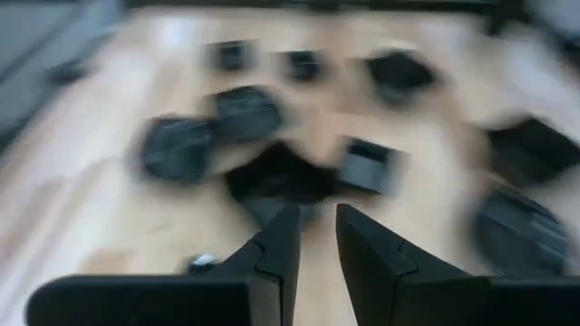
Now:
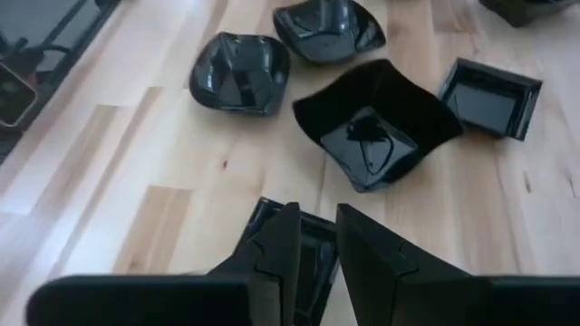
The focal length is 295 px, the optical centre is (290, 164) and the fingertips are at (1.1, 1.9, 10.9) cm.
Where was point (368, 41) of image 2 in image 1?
[278, 123]
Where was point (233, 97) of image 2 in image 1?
[171, 169]
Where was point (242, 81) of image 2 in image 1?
[179, 156]
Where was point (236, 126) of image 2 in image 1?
[172, 193]
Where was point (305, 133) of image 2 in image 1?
[233, 196]
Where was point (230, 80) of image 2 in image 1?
[170, 155]
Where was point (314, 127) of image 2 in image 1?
[237, 191]
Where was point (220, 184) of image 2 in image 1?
[158, 244]
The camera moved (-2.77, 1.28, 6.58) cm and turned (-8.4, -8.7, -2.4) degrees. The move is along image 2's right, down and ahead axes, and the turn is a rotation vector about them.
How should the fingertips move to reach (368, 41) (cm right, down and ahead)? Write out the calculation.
In image 1: (278, 123)
Lens distortion: small
Corrected for the turn = (278, 123) rotated by (8.4, 8.7, 2.4) degrees = (326, 78)
Shift in x = 326 − 368 = -42 px
Pixels from centre = 326 − 290 = 36 px
Depth = (focal length × move right − pixels from centre × move ahead) / shift = (295 × (-2.77) − 36 × 6.58) / (-42) = (-817.15 − 236.88) / (-42) = -1054.03 / (-42) = 25.1 cm
Right of the camera = (x − centre x) × depth / focal length = (368 − 290) × 25.1 / 295 = 6.6 cm
Down from the camera = (y − centre y) × depth / focal length = (41 − 164) × 25.1 / 295 = -10.5 cm
Offset = (right, down, depth) − fingertips = (6.6, -10.5, 25.1) − (1.1, 1.9, 10.9) = (5.5, -12.4, 14.2) cm
Between the fingers? no
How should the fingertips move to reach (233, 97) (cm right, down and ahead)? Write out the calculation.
In image 1: (171, 169)
Lens distortion: small
Corrected for the turn = (171, 169) rotated by (8.4, 8.7, 2.4) degrees = (220, 122)
Shift in y = 122 − 97 = 25 px
Pixels from centre = 122 − 164 = -42 px
Depth = (focal length × move down − pixels from centre × move ahead) / shift = (295 × 1.28 − (-42) × 6.58) / 25 = (377.6 − (-276.36)) / 25 = 653.96 / 25 = 26.2 cm
Right of the camera = (x − centre x) × depth / focal length = (233 − 290) × 26.2 / 295 = -5.1 cm
Down from the camera = (y − centre y) × depth / focal length = (97 − 164) × 26.2 / 295 = -6.0 cm
Offset = (right, down, depth) − fingertips = (-5.1, -6.0, 26.2) − (1.1, 1.9, 10.9) = (-6.2, -7.9, 15.3) cm
Between the fingers? no
